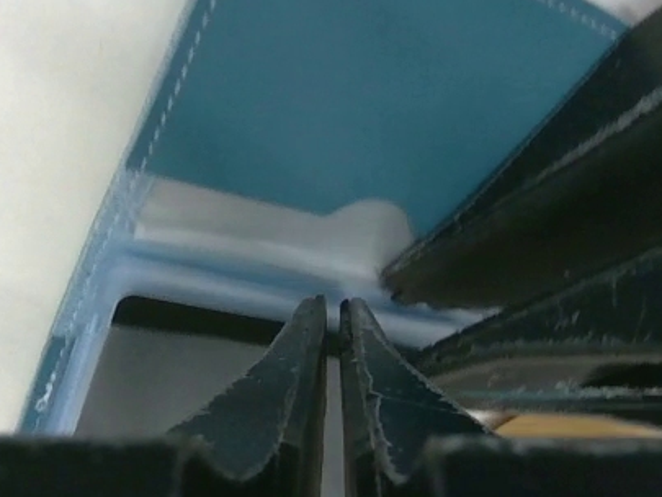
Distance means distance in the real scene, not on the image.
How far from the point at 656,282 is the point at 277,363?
0.189 feet

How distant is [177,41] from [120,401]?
7.2 cm

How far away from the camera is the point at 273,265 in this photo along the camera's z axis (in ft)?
0.470

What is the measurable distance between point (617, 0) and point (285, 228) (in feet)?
0.264

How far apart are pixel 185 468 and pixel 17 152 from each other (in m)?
0.102

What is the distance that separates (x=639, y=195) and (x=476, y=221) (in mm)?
31

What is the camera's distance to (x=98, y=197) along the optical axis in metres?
0.129

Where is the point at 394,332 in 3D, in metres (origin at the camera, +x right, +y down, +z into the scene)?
(0.014, 0.019, 0.159)

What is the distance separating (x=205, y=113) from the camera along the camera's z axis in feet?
0.403

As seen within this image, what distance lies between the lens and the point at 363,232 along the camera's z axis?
0.484ft

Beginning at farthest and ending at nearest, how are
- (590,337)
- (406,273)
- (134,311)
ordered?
(406,273) > (134,311) > (590,337)

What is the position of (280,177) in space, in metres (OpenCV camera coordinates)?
(-0.010, -0.013, 0.134)

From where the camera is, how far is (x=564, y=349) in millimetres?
116

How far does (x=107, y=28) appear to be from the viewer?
0.113 m

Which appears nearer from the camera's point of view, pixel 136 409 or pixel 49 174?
pixel 49 174

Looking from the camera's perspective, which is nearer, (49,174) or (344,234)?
(49,174)

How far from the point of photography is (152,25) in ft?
0.377

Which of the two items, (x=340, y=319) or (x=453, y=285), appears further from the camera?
(x=453, y=285)

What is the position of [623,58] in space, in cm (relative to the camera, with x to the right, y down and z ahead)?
(5.6, -3.6, 13.2)

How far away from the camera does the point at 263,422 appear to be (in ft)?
0.271

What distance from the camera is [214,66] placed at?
119mm

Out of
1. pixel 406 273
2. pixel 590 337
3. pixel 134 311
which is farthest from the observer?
pixel 406 273

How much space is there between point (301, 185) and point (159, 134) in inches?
1.13
